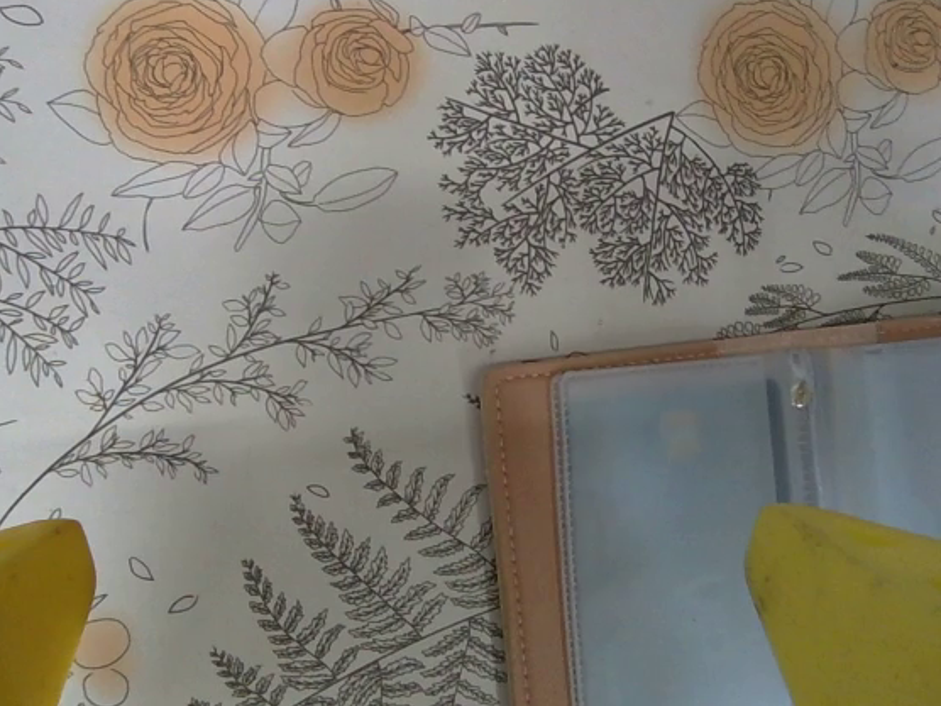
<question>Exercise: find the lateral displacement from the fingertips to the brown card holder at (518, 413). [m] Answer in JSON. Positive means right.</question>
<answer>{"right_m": 0.024}</answer>
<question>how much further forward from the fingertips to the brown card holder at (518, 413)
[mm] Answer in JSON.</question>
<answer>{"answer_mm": 56}</answer>
